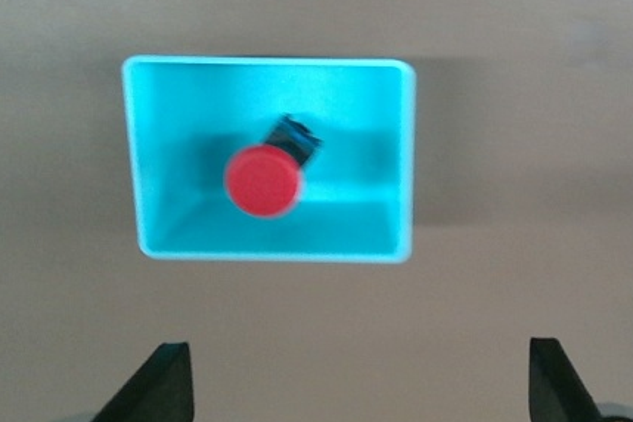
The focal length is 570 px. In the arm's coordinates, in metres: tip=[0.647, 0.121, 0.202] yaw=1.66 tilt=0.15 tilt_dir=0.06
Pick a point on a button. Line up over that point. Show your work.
Button: pixel (266, 180)
Where the gripper would land: (384, 158)
Offset right in the picture ≈ -0.056 m
Offset up in the picture ≈ 0.012 m (measured in the arm's xy plane; from this camera angle, the point appears below the landing spot)
Picture right, in the arm's axes = (cos(yaw), sin(yaw)) = (cos(1.66), sin(1.66)) = (-0.089, 0.996)
Picture up, in the arm's axes = (-sin(yaw), cos(yaw)) = (-0.996, -0.089)
Move = offset right · picture right + offset up · picture up = -0.056 · (-0.089, 0.996) + 0.012 · (-0.996, -0.089) = (-0.007, -0.057) m
New position = tip + move = (0.647, 0.121) + (-0.007, -0.057) = (0.640, 0.064) m
Length of the move = √((-0.007)² + (-0.057)²) = 0.057 m
Lined up already (within 0.02 m)? 0.057 ≥ 0.02, so no
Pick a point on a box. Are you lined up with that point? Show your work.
Box: pixel (405, 160)
Where the gripper would land: (384, 158)
Offset right in the picture ≈ 0.013 m
Offset up in the picture ≈ 0.015 m
Picture right, in the arm's axes = (cos(yaw), sin(yaw)) = (cos(1.66), sin(1.66)) = (-0.089, 0.996)
Picture up, in the arm's axes = (-sin(yaw), cos(yaw)) = (-0.996, -0.089)
Move = offset right · picture right + offset up · picture up = 0.013 · (-0.089, 0.996) + 0.015 · (-0.996, -0.089) = (-0.016, 0.012) m
New position = tip + move = (0.647, 0.121) + (-0.016, 0.012) = (0.631, 0.133) m
Length of the move = √((-0.016)² + 0.012²) = 0.02000 m
Lined up (within 0.02 m)? 0.02000 ≥ 0.02, so no
